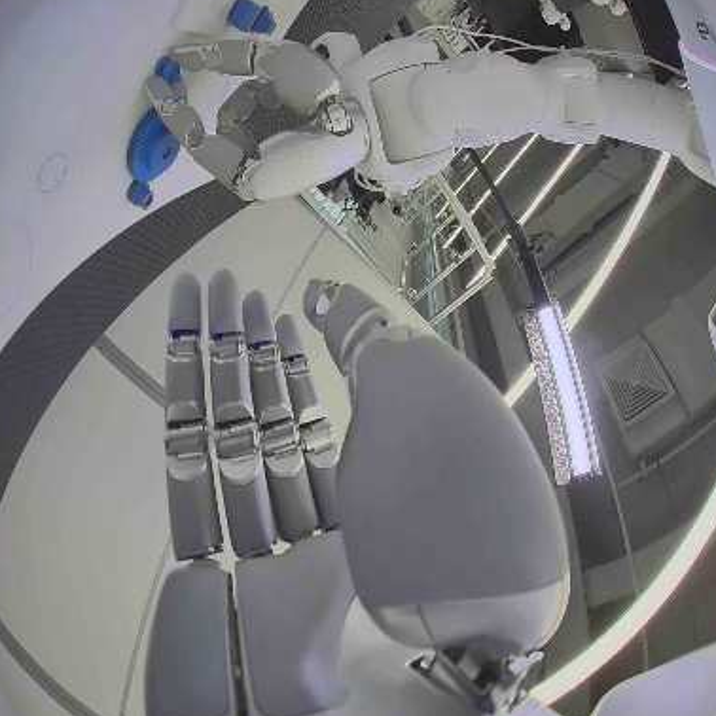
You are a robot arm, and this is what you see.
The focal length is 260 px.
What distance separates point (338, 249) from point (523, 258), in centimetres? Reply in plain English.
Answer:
The direct distance between point (338, 249) and point (523, 258) works out to 77.5 centimetres.
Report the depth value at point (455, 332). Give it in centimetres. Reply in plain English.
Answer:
Point (455, 332) sits 197.4 centimetres from the camera.
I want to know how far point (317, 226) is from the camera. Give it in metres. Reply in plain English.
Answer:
In camera coordinates, point (317, 226) has a depth of 1.084 metres.
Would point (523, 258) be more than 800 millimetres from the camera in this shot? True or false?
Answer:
false
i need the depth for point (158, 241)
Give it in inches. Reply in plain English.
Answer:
The distance from the camera to point (158, 241) is 10.8 inches.
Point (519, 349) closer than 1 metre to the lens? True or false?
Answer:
false
